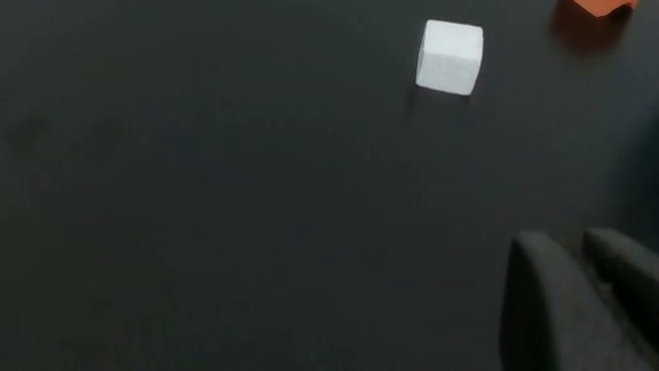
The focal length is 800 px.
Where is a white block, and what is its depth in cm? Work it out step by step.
Pixel: (451, 58)
Edges: (444, 92), (456, 23)
Span in pixels = √((456 − 444)² + (92 − 23)²) = 70 px
Actual span ≈ 4.3 cm
Depth = focal length × actual span / span in pixels = 800 × 4.3 / 70 = 49.1 cm
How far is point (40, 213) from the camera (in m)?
0.376
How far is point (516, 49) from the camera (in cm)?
51.5
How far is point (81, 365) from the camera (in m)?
0.318
